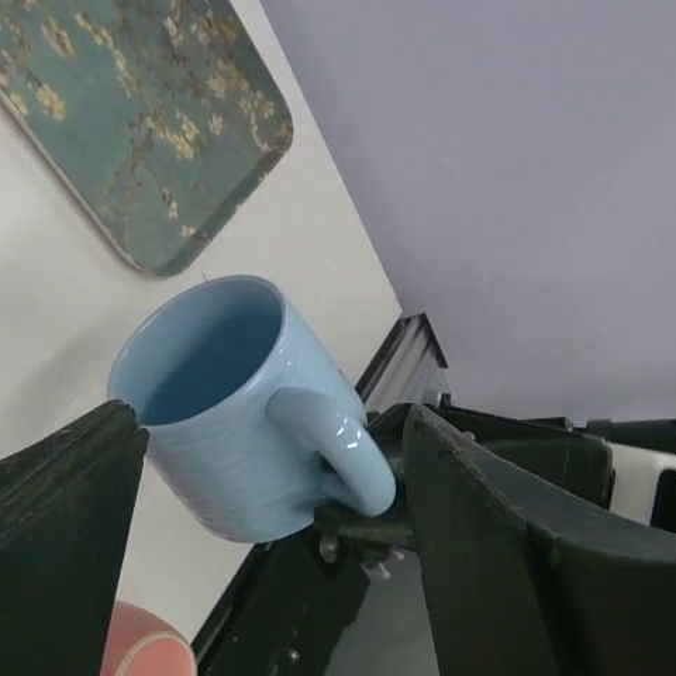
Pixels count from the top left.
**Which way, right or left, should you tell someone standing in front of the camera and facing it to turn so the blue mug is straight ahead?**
right

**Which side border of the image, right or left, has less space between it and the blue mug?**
left

